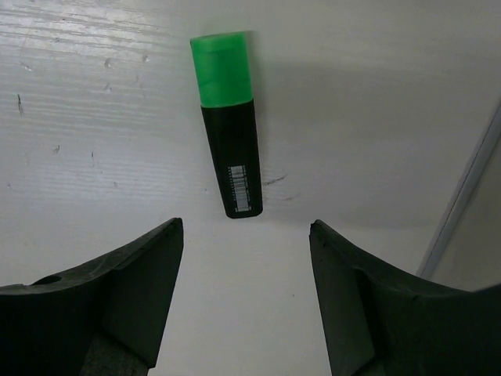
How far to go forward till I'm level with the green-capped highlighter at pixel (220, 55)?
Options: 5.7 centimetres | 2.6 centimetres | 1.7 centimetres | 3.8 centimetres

5.7 centimetres

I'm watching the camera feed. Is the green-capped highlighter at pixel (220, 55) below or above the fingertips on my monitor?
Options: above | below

above

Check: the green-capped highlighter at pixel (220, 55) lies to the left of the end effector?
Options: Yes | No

Yes

